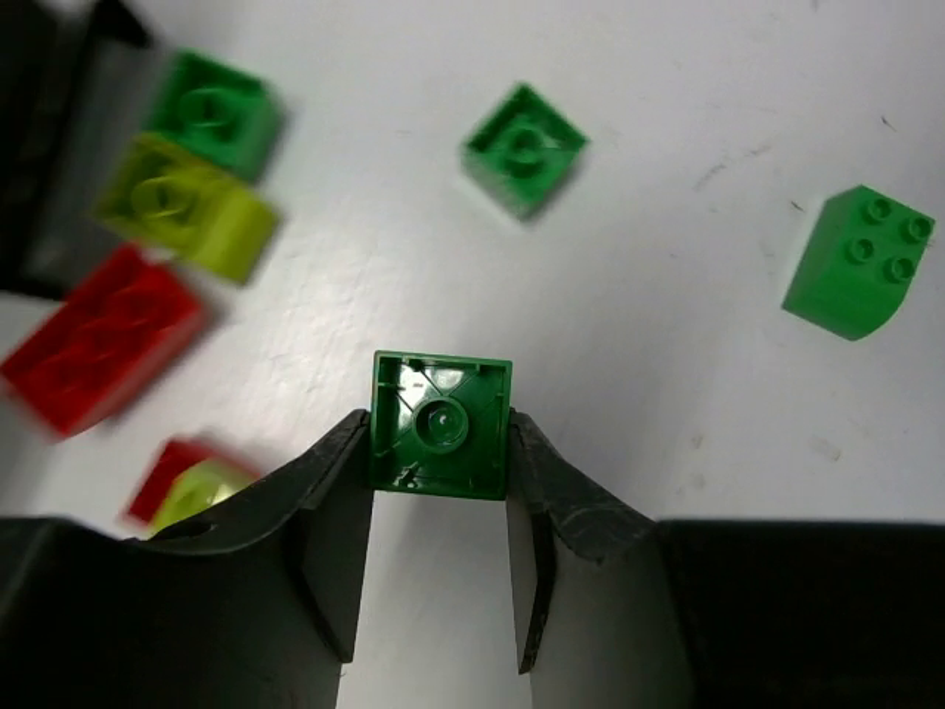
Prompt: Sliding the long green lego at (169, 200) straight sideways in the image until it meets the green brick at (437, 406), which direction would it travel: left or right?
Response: right

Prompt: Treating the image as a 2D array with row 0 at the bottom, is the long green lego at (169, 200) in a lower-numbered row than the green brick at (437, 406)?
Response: no

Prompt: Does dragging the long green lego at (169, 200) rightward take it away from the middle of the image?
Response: no

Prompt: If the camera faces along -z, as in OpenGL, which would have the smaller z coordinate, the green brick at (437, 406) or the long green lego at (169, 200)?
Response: the long green lego

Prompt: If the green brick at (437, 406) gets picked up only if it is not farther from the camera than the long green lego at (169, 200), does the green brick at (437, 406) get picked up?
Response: yes

